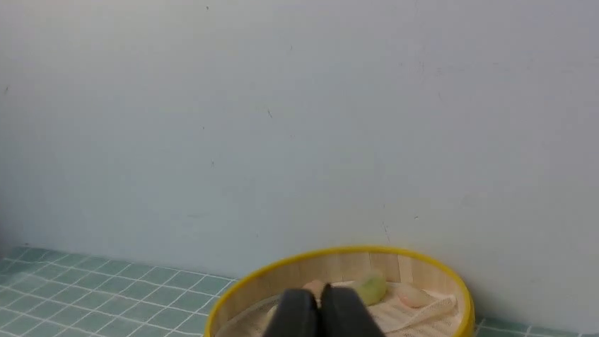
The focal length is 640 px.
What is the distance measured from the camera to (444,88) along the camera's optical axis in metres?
0.621

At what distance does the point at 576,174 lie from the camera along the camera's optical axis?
589mm

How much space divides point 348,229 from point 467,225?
14.4cm

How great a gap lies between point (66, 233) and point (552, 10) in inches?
31.89

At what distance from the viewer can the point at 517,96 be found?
23.17 inches

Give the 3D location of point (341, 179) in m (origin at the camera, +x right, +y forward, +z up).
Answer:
(0.047, 0.726, -0.012)

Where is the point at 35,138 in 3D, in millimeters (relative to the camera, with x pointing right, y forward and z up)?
(-403, 981, 46)

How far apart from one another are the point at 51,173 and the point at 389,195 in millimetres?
568

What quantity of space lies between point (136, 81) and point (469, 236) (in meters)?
0.456

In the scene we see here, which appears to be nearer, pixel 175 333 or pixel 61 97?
pixel 175 333

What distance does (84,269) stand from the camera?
1009 millimetres

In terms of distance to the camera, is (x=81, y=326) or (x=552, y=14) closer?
(x=552, y=14)

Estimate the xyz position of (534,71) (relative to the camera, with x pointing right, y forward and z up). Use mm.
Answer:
(209, 573, 86)

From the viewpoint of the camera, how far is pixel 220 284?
2.878 ft

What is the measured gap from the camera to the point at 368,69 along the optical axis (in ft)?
2.143

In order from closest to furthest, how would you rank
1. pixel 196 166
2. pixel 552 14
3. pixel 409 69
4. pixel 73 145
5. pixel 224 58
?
pixel 552 14, pixel 409 69, pixel 224 58, pixel 196 166, pixel 73 145

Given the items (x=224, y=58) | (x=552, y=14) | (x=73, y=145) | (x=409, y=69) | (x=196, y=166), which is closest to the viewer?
(x=552, y=14)

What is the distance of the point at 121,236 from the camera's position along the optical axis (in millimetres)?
976

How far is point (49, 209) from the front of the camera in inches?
40.89

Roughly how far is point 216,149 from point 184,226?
15.1 cm

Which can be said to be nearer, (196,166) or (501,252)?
(501,252)

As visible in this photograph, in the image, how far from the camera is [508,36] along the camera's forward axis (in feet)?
1.875

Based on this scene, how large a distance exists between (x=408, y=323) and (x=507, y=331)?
104mm
